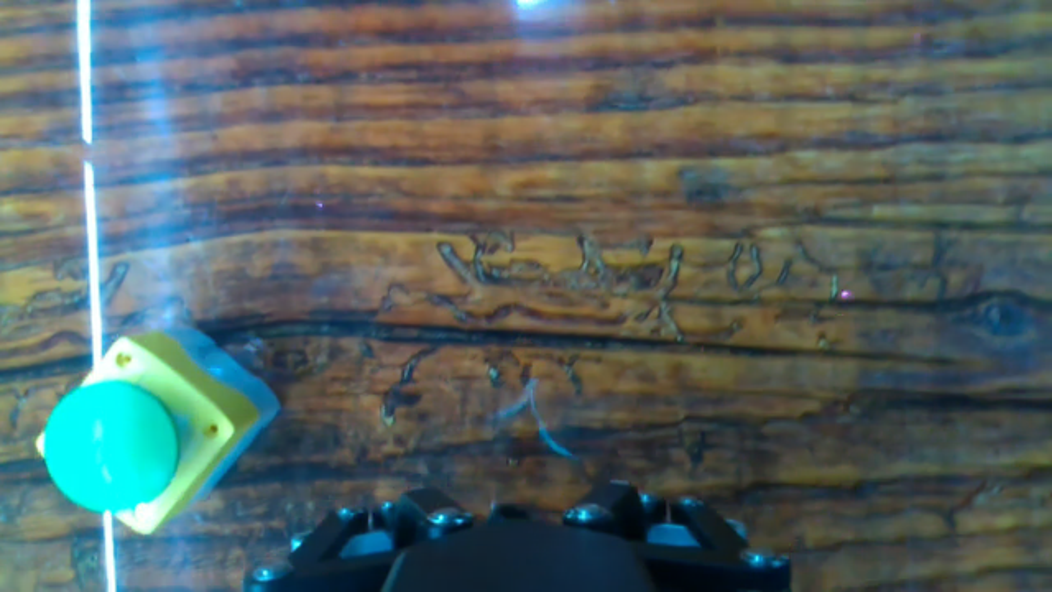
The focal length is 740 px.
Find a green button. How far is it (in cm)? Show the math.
Position in the image: (110, 438)
Opposite edges: (45, 446), (178, 446)
Size in the image = 178 - 45 = 133 px
Actual size ~ 5.7 cm
Depth = focal length * actual size / size in the image = 740 * 5.7 / 133 = 31.7 cm
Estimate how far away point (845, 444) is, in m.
0.406
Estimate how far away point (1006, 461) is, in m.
0.403
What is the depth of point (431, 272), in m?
0.410
